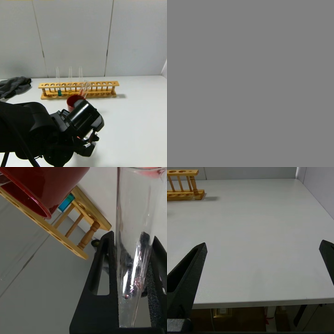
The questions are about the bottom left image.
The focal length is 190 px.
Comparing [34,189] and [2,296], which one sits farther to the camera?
[2,296]

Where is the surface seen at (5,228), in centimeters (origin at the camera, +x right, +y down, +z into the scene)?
(-19.1, -5.5, 49.6)

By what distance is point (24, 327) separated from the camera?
0.602 meters

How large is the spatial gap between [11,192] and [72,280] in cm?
48.3

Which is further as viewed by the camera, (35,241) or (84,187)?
(35,241)

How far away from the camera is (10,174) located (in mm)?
130

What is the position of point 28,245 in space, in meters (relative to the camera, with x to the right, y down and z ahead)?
(-0.147, -0.013, 0.541)

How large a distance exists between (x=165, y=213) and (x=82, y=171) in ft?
0.358

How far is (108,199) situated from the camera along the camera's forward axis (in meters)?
0.281

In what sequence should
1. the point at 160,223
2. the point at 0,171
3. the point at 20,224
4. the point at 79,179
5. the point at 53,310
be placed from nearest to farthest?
1. the point at 0,171
2. the point at 79,179
3. the point at 160,223
4. the point at 20,224
5. the point at 53,310

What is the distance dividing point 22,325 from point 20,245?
245 mm

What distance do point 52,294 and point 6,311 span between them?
0.435ft

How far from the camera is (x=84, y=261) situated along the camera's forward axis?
2.168 ft

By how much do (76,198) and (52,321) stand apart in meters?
0.471

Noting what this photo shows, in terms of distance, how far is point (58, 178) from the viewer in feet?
0.491

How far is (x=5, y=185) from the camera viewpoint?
19.8cm

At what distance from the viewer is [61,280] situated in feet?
2.069

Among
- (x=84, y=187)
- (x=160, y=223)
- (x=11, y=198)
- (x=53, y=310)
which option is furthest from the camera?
(x=53, y=310)

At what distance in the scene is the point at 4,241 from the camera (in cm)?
50.3

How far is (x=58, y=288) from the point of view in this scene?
633 mm

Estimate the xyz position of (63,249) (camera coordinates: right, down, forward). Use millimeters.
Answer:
(-60, -4, 602)

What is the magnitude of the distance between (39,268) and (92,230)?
0.873 ft

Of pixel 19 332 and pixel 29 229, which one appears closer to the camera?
pixel 29 229
